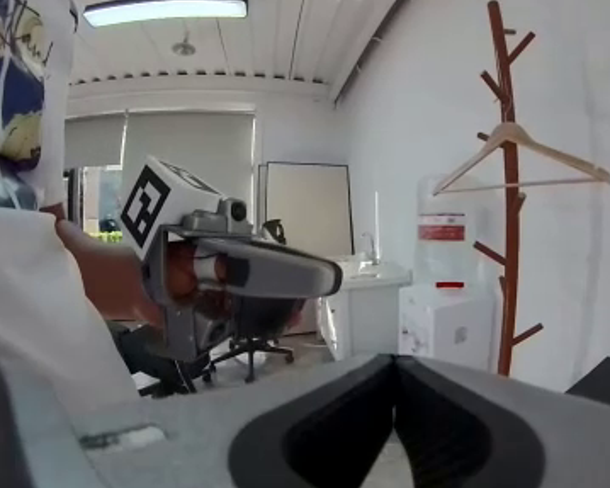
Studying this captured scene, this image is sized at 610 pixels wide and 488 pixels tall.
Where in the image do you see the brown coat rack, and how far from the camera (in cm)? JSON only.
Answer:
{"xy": [512, 218], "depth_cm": 44.0}

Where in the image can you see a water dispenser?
(446, 313)

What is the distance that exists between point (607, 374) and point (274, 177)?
2.94m

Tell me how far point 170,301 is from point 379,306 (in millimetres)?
1466

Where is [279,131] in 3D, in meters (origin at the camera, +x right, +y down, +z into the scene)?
(-0.369, -1.379, 3.152)

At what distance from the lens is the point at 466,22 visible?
2.613 feet

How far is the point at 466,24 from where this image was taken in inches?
31.40

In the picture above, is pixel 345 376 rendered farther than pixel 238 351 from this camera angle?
No

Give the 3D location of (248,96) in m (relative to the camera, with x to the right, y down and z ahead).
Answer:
(-0.806, -1.837, 3.120)

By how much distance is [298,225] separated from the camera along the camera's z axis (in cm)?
281.7

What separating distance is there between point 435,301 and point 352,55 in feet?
8.31

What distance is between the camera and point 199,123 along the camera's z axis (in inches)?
126.87

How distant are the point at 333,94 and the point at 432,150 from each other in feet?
7.72

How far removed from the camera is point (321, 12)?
71.20 inches

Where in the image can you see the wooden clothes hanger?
[522, 160]

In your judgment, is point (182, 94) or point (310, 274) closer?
point (310, 274)

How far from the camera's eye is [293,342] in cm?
242.0

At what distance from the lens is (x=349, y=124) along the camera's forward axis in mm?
2765

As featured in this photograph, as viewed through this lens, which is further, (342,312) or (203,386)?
(203,386)

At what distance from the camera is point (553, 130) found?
1.579 feet
